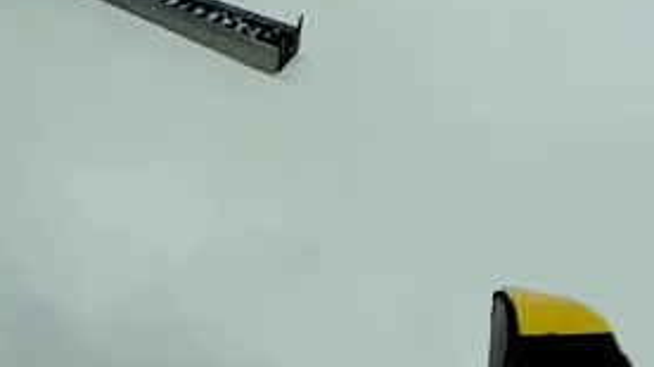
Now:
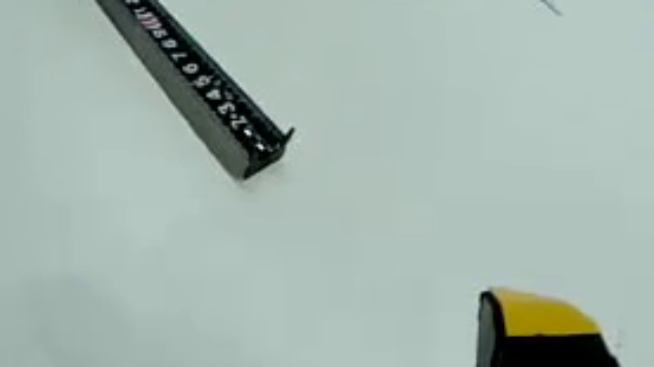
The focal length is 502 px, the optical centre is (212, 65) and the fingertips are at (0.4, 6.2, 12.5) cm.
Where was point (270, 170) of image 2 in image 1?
[294, 59]
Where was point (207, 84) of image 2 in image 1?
[217, 16]
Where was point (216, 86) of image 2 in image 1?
[225, 16]
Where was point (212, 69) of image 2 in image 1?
[215, 6]
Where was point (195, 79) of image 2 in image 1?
[206, 16]
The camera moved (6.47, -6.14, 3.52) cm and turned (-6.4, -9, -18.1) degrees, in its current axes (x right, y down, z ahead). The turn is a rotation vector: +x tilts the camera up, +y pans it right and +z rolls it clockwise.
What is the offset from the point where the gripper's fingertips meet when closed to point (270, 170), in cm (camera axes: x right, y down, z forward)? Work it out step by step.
Match in image 1: (294, 59)
Lens distortion: small
Without the rotation = (294, 59) rotated by (6.4, 9, 18.1) degrees = (384, 42)
Shift in y = 42 - 170 = -128 px
Pixels from centre = 42 - 65 = -23 px
Depth = (focal length · move down - pixels from centre · move ahead) / shift = (502 · (-6.14) - (-23) · 3.52) / (-128) = (-3082.28 - (-80.96)) / (-128) = -3001.32 / (-128) = 23.4 cm
Right of the camera = (x - centre x) · depth / focal length = (270 - 212) · 23.4 / 502 = 2.7 cm
Down from the camera = (y - centre y) · depth / focal length = (170 - 65) · 23.4 / 502 = 4.9 cm
From the fingertips = (right, down, depth) - fingertips = (2.7, 4.9, 23.4) - (0.4, 6.2, 12.5) = (2.3, -1.3, 10.9) cm
Would closing now pinch that exact spot? no
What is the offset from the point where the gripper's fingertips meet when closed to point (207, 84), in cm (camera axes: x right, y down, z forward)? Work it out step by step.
Match in image 1: (217, 16)
Lens distortion: small
Without the rotation = (217, 16) rotated by (6.4, 9, 18.1) degrees = (321, -25)
Shift in x = 321 - 207 = 114 px
Pixels from centre = 321 - 212 = 109 px
Depth = (focal length · move right - pixels from centre · move ahead) / shift = (502 · 6.47 - 109 · 3.52) / 114 = (3247.94 - 383.68) / 114 = 2864.26 / 114 = 25.1 cm
Right of the camera = (x - centre x) · depth / focal length = (207 - 212) · 25.1 / 502 = -0.2 cm
Down from the camera = (y - centre y) · depth / focal length = (84 - 65) · 25.1 / 502 = 1.0 cm
From the fingertips = (right, down, depth) - fingertips = (-0.2, 1.0, 25.1) - (0.4, 6.2, 12.5) = (-0.6, -5.2, 12.6) cm
Would closing now pinch that exact spot? no
